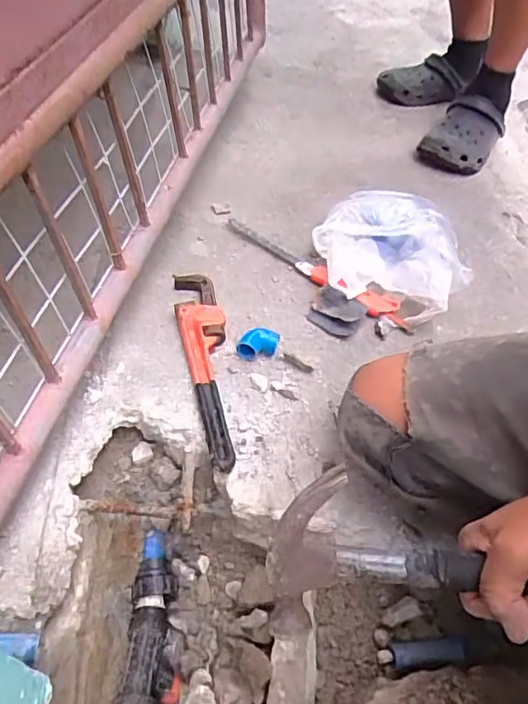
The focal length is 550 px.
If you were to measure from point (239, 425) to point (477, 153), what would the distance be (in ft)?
2.215

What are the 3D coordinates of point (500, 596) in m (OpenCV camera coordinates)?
(0.149, 0.154, 0.348)

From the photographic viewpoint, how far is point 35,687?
1.249 feet

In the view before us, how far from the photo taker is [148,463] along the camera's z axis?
0.606 m

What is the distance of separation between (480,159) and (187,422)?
0.713 metres

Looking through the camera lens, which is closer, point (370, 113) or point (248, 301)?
point (248, 301)

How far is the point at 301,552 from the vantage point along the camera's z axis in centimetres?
37.8

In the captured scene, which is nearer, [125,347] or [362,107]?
[125,347]

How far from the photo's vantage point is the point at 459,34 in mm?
1006

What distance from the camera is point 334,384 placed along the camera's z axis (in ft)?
2.110

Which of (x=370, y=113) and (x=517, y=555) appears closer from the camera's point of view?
(x=517, y=555)

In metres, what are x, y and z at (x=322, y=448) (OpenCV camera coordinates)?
(0.063, 0.103, 0.590)

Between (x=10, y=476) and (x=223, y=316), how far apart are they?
0.299m

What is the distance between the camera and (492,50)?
36.97 inches

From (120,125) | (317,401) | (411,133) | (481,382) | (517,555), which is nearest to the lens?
(517,555)

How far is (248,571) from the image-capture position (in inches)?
22.54

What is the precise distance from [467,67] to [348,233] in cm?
54.0

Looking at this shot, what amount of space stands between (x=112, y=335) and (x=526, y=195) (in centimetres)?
75.9

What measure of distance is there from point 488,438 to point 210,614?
330mm

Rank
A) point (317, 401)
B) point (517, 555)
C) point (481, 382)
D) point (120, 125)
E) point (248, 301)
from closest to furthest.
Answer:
point (517, 555), point (481, 382), point (120, 125), point (317, 401), point (248, 301)

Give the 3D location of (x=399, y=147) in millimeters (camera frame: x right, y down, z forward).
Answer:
(239, -362, 975)

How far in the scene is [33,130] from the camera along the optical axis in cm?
41.9

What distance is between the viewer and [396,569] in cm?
37.8
